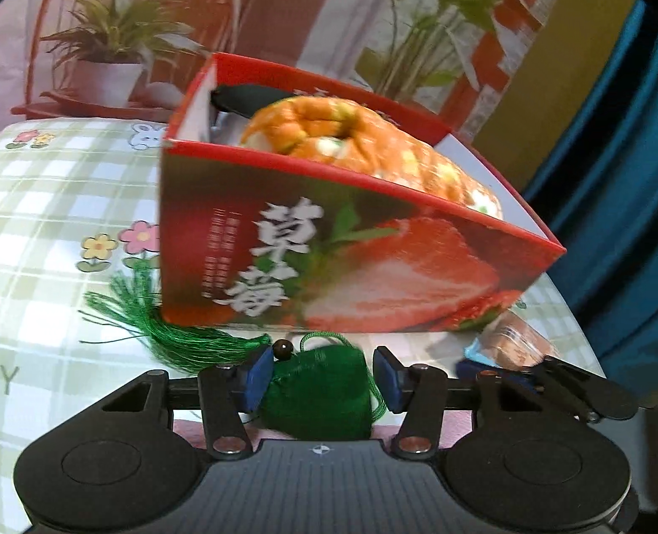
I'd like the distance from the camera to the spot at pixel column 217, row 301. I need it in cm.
Roughly 17 centimetres.
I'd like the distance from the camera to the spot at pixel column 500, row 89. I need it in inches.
The spot at pixel column 500, row 89 sits about 19 inches away.
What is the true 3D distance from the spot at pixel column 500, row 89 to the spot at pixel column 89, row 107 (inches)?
That's roughly 31 inches.
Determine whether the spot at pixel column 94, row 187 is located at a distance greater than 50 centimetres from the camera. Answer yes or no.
No
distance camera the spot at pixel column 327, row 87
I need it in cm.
It's 29 centimetres away.
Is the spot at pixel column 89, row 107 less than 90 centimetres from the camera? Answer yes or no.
Yes
